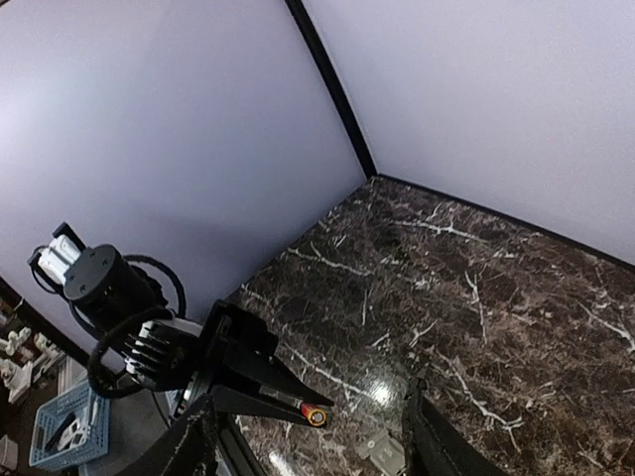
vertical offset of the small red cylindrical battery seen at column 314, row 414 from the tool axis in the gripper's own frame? Down 10.0 cm.
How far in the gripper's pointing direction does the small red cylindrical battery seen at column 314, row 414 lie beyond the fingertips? 6.9 cm.
